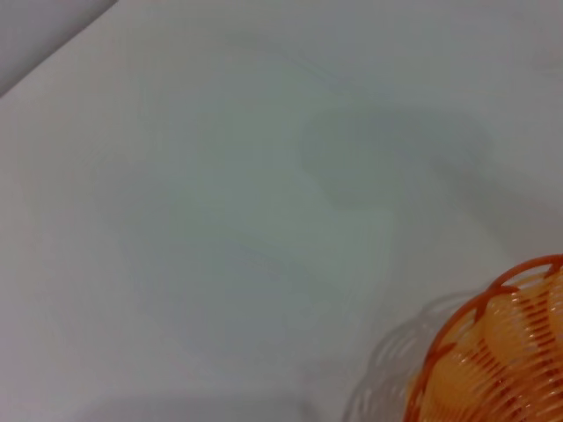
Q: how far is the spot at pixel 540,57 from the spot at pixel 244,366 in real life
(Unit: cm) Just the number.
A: 25.0
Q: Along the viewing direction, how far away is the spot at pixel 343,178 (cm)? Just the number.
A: 27.8
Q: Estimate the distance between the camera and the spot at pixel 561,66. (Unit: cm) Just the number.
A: 31.7
